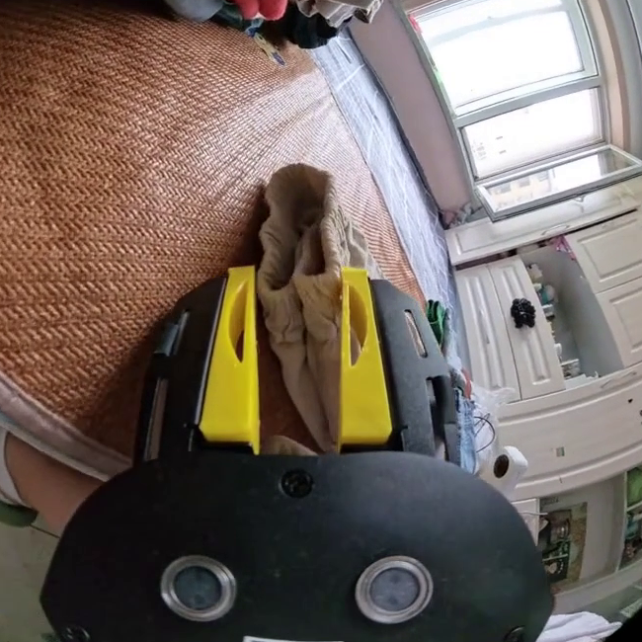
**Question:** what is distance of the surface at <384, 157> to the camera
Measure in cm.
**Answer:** Somewhere near 170.4cm.

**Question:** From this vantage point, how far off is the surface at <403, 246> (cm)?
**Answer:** Around 152.3cm.

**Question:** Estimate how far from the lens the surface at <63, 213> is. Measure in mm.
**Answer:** Looks like 151mm.

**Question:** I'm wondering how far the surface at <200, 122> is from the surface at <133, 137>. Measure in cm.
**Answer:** It comes to 11.8cm.

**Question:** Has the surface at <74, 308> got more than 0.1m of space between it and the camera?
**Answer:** yes

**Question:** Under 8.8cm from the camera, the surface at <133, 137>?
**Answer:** no

